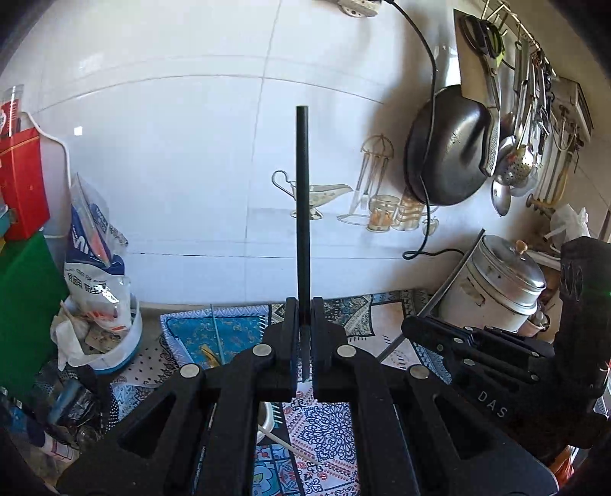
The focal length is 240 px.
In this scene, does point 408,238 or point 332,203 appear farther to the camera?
point 408,238

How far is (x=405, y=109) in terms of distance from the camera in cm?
31.5

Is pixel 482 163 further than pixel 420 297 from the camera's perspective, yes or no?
No

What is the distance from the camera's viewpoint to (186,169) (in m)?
0.301

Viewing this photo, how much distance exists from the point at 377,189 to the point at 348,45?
250 mm

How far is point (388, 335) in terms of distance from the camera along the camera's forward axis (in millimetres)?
520

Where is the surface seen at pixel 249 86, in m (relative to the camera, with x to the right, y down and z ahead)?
(-0.076, -0.216, 0.257)

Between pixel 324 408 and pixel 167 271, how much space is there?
0.383m

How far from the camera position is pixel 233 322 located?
464mm

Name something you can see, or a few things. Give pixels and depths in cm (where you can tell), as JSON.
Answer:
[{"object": "white cup", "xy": [267, 418], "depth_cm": 24.4}, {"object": "rice cooker", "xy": [497, 290], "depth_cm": 37.8}, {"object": "thin teal utensil", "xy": [217, 332], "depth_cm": 44.5}, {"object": "red box", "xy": [23, 183]}, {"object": "colander ladle", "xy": [516, 172]}, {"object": "dark chopstick", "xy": [303, 198], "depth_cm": 11.1}]

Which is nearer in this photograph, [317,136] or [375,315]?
[317,136]

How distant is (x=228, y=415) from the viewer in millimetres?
49

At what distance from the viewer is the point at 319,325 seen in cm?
9.6

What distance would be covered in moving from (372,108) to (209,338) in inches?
20.47

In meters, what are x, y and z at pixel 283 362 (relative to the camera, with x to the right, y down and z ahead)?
(-0.008, 0.042, 0.076)

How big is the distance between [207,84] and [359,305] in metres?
0.527

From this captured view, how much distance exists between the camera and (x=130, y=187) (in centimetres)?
28.6

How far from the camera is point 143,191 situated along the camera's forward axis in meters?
0.296
